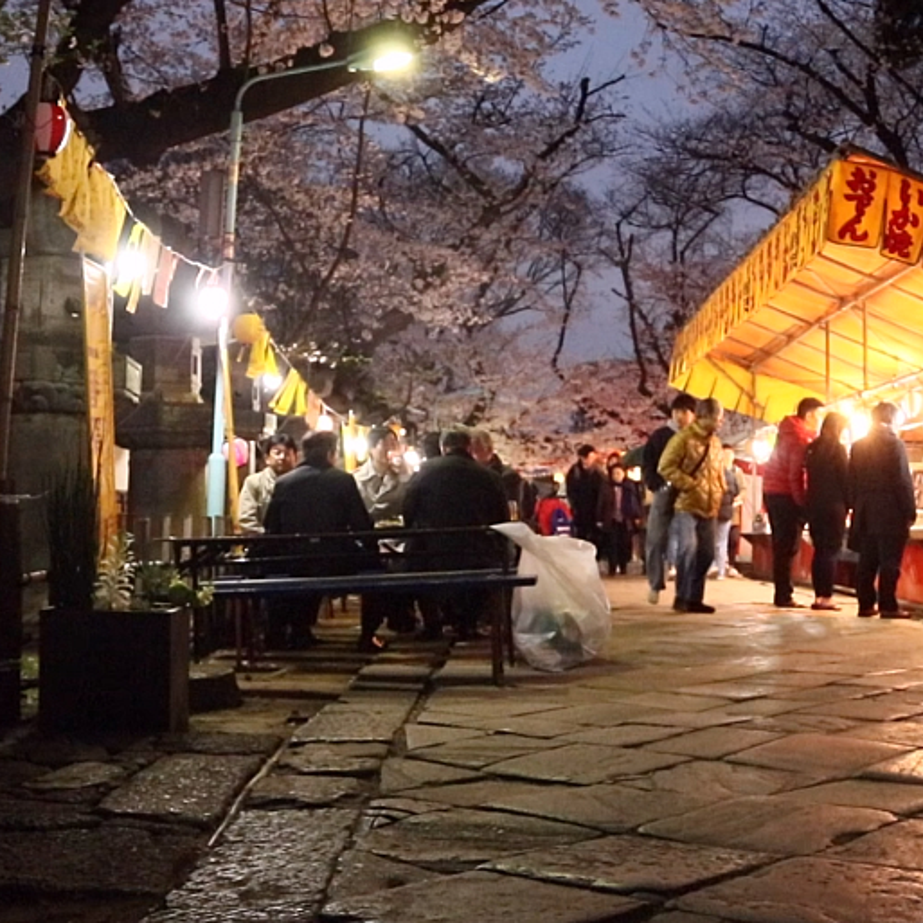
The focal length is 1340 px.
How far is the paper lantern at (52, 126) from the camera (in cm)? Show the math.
Edge pixels: (53, 101), (53, 156)
Actual size ~ 29.8 cm
Apparent size = 156 - 101 = 55 px
Depth = focal length * actual size / apparent size = 1340 * 29.8 / 55 = 726.0 cm
